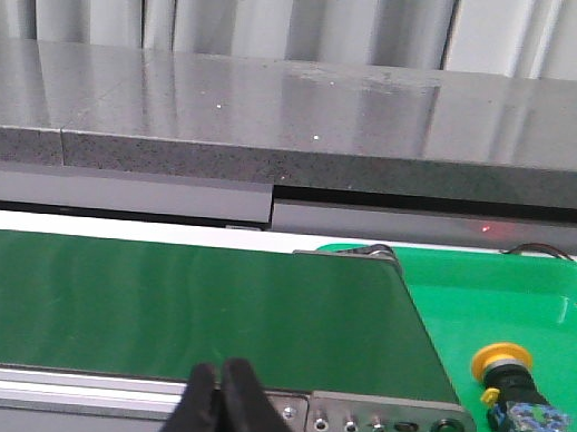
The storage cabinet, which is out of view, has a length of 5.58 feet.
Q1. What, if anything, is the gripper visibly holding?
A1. Nothing visible

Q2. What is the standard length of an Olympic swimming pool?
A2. An Olympic swimming pool is 50 metres long.

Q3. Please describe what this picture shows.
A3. The picture shows a dark green, belt-like surface with a metal edge beside a bright green area, with a speckled grey slab behind them and a blurred dark shape at the bottom.

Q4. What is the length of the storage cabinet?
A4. The storage cabinet is 5.58 feet long.

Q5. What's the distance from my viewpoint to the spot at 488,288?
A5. 496 mm

